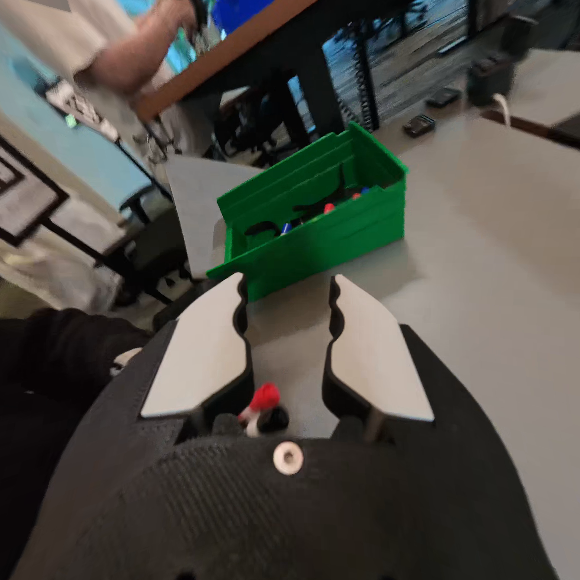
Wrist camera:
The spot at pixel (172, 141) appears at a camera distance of 56.7 cm.
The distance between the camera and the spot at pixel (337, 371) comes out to 7.4 cm.
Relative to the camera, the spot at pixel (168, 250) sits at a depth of 103.5 cm.
